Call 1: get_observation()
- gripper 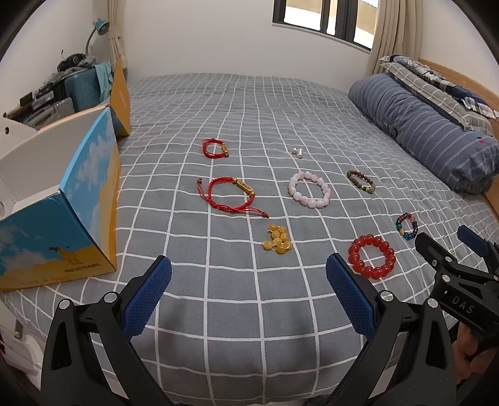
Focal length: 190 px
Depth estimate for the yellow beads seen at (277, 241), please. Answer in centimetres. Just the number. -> 21.2
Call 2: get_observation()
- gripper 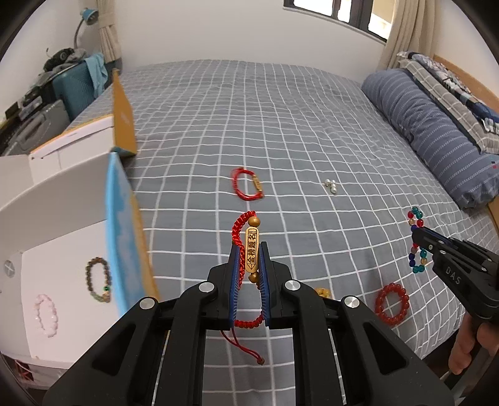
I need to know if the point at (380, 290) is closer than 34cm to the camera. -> Yep.
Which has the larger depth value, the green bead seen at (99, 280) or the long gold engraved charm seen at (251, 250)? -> green bead
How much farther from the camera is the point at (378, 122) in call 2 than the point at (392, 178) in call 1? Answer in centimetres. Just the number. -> 31.4
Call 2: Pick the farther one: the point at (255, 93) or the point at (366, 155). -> point at (255, 93)
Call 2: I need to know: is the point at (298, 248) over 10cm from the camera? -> Yep.
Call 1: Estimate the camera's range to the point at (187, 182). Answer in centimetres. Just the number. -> 27.3
